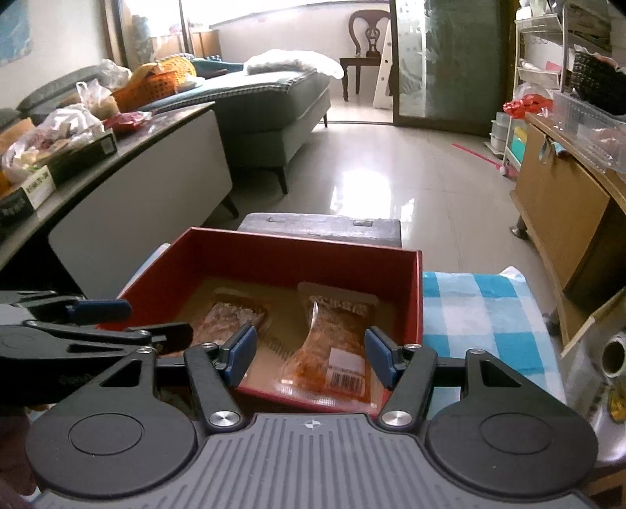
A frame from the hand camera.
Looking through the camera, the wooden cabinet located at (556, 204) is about 474 mm away.
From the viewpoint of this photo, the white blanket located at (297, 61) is 1002 mm away.
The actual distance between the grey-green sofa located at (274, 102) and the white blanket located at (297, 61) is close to 422 mm.
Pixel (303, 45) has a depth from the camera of 2334 mm.
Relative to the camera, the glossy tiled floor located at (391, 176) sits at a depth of 1104 mm.
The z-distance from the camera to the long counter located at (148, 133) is 537 mm.
